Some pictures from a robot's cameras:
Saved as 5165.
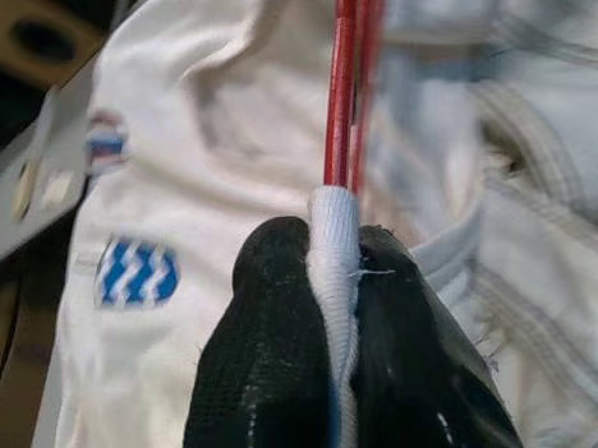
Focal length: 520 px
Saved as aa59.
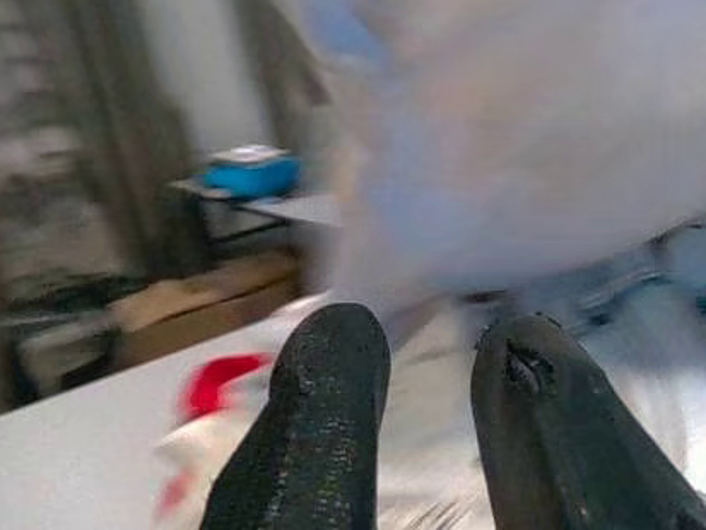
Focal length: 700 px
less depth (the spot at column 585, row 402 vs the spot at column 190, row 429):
The spot at column 585, row 402.
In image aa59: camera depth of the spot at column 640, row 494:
6.2 cm.
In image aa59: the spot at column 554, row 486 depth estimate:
6.4 cm.
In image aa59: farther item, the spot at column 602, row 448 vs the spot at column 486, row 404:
The spot at column 486, row 404.
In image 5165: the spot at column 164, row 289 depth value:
22.8 cm.
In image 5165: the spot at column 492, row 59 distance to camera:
20.2 cm.
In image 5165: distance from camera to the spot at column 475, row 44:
19.4 cm.
